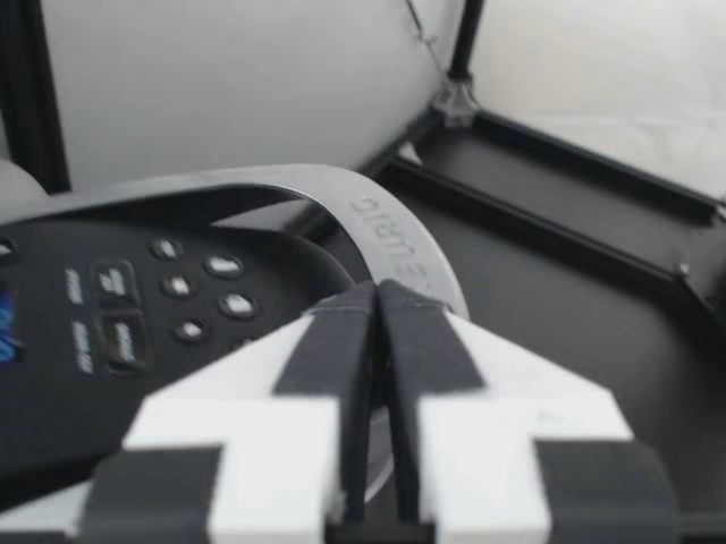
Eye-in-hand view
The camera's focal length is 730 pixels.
Q: If you measured from the camera, would the surface at (x=225, y=374) or the surface at (x=7, y=298) be closer?
A: The surface at (x=225, y=374)
Q: Which sits further from the lens, the surface at (x=632, y=278) or the surface at (x=292, y=345)?
A: The surface at (x=632, y=278)
Q: How do the surface at (x=91, y=266) and the surface at (x=666, y=193) compare, which is closer to the camera?
A: The surface at (x=91, y=266)
Q: Estimate the distance between the camera and the surface at (x=256, y=239). No need to be exact.
A: 8 inches
Q: Can you estimate how far the surface at (x=666, y=193) is from the surface at (x=632, y=278)? No need to be exact.
A: 5 inches
